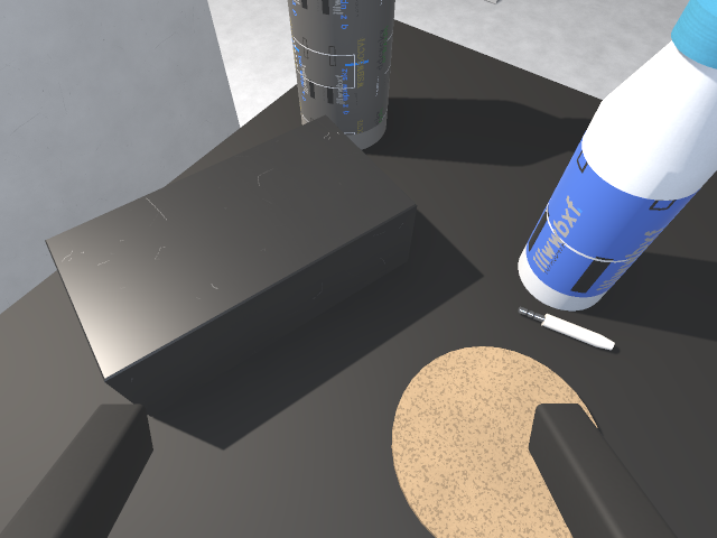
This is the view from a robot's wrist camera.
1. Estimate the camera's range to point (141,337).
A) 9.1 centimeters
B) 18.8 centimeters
B) 18.8 centimeters
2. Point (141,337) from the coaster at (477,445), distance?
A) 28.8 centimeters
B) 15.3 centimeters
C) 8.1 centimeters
B) 15.3 centimeters
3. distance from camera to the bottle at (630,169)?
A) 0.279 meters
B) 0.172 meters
B) 0.172 meters
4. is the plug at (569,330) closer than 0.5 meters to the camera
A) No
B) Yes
B) Yes
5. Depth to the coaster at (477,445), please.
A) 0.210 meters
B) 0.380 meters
A) 0.210 meters
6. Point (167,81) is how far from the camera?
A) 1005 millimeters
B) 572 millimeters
B) 572 millimeters
